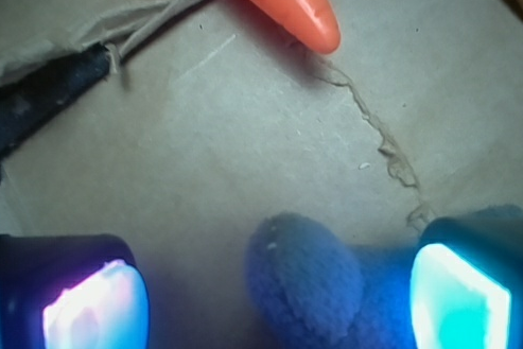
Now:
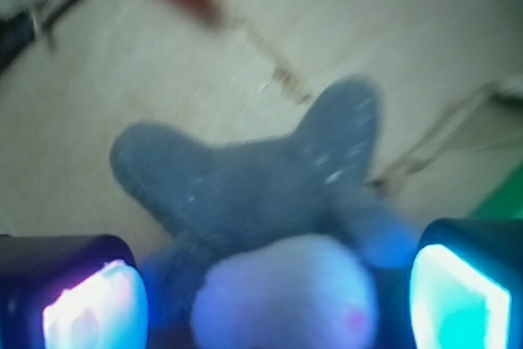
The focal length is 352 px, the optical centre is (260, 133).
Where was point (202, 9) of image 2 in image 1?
[302, 61]
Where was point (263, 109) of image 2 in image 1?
[362, 190]
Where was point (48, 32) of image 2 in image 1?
[123, 68]
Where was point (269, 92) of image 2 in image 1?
[371, 172]
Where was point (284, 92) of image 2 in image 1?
[388, 174]
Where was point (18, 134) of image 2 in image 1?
[81, 180]
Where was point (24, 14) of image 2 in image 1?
[99, 46]
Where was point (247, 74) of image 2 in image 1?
[347, 146]
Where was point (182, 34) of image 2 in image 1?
[276, 90]
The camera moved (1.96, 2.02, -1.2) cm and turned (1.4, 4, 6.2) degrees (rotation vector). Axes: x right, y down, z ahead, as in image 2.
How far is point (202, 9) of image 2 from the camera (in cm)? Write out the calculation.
In image 1: (302, 61)
Lens distortion: small
Corrected for the turn = (302, 61) rotated by (-1.4, -4, -6.2) degrees = (270, 68)
Parallax in x = 270 - 202 = 68 px
Pixels from centre = 270 - 260 = 10 px
Depth = (focal length · move right - pixels from centre · move ahead) / parallax = (352 · 1.96 - 10 · (-1.2)) / 68 = (689.92 - (-12)) / 68 = 701.92 / 68 = 10.3 cm
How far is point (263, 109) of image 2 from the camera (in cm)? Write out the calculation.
In image 1: (362, 190)
Lens distortion: small
Corrected for the turn = (362, 190) rotated by (-1.4, -4, -6.2) degrees = (342, 188)
Parallax in x = 342 - 263 = 79 px
Pixels from centre = 342 - 260 = 82 px
Depth = (focal length · move right - pixels from centre · move ahead) / parallax = (352 · 1.96 - 82 · (-1.2)) / 79 = (689.92 - (-98.4)) / 79 = 788.32 / 79 = 10.0 cm
